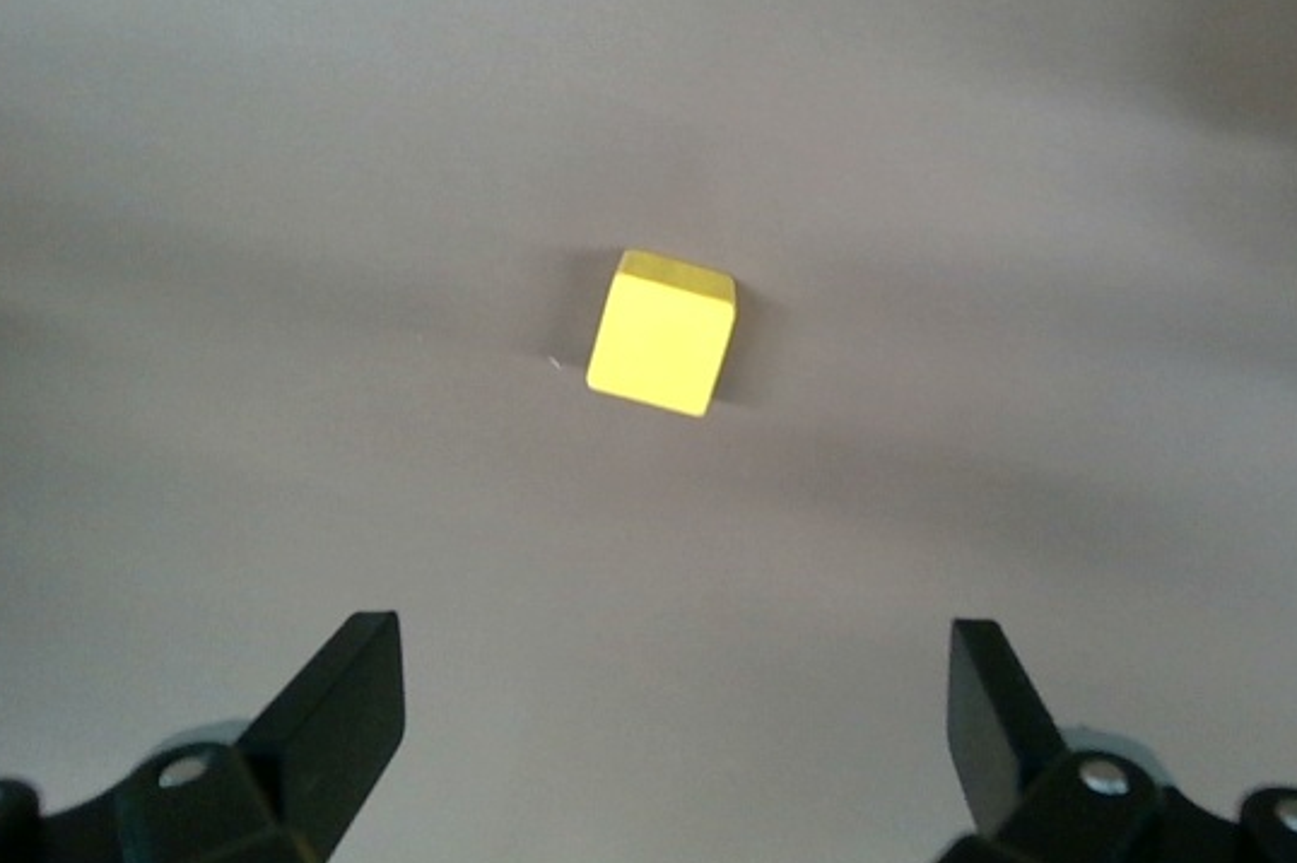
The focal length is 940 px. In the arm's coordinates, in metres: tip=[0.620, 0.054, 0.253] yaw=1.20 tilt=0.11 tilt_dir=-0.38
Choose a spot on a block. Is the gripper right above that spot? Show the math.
Block: at (664, 333)
Spot straight below the gripper: (714, 330)
Gap right in the image ≈ -0.020 m
Gap up in the image ≈ -0.001 m
Image right, in the arm's axes = (cos(yaw), sin(yaw)) = (cos(1.20), sin(1.20)) = (0.362, 0.932)
Image up, in the arm's axes = (-sin(yaw), cos(yaw)) = (-0.932, 0.362)
Move = gap right · image right + gap up · image up = -0.020 · (0.362, 0.932) + (-0.001) · (-0.932, 0.362) = (-0.006, -0.019) m
Goal = tip + move = (0.620, 0.054) + (-0.006, -0.019) = (0.614, 0.035) m
Distance to move = √((-0.006)² + (-0.019)²) = 0.01992 m
Lined up (within 0.02 m)? 0.01992 < 0.02, so yes
